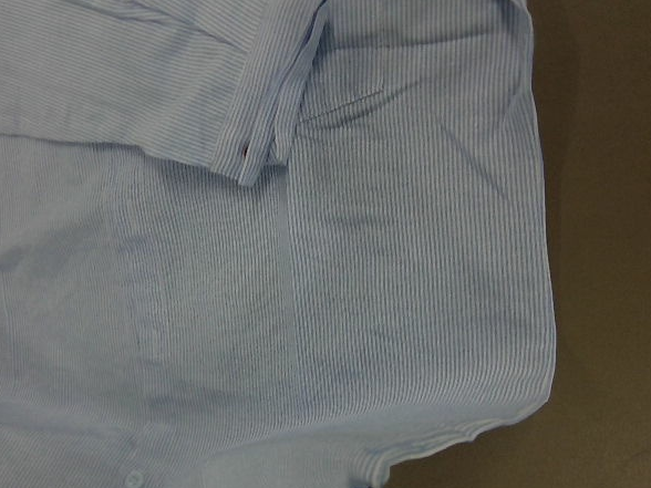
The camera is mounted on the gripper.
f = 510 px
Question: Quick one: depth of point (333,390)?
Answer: About 31.8 cm

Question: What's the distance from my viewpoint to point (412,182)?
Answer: About 28.6 cm

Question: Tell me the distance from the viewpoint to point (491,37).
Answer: About 26.4 cm

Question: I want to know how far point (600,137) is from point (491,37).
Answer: About 7.6 cm

